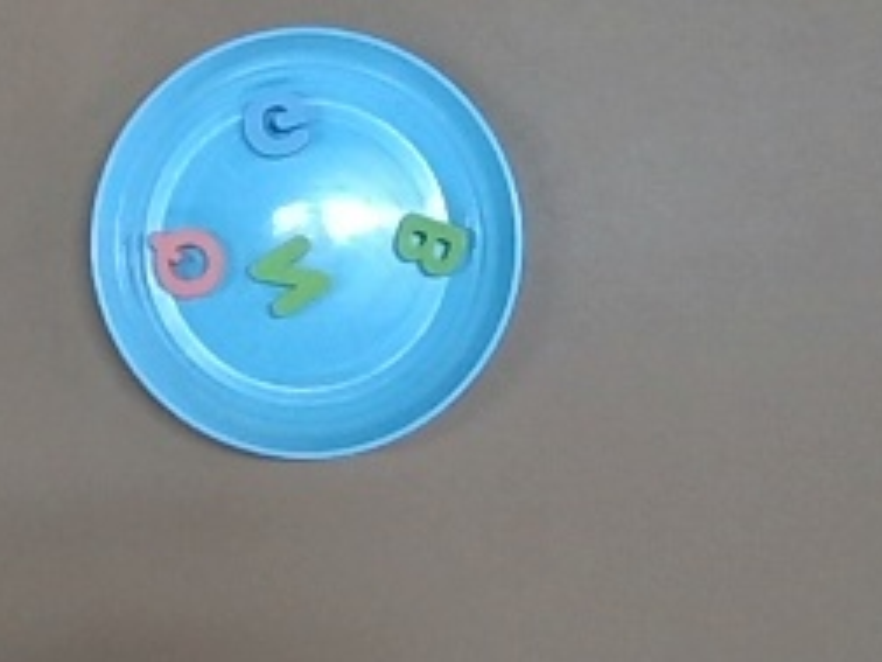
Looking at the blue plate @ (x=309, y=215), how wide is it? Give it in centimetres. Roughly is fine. 20 centimetres
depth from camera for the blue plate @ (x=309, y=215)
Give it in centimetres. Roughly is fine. 64 centimetres
